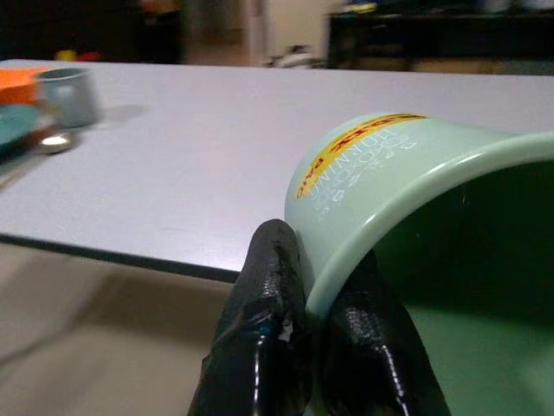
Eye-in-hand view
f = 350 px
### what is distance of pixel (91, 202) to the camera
Approx. 36.7cm.

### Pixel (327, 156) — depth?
Approx. 10.0cm.

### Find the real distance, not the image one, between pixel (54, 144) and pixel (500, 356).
Approx. 52.9cm.

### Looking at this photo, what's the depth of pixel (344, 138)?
Approx. 10.1cm.

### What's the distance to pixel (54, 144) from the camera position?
Approx. 46.8cm.

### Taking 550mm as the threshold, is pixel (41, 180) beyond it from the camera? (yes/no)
No.

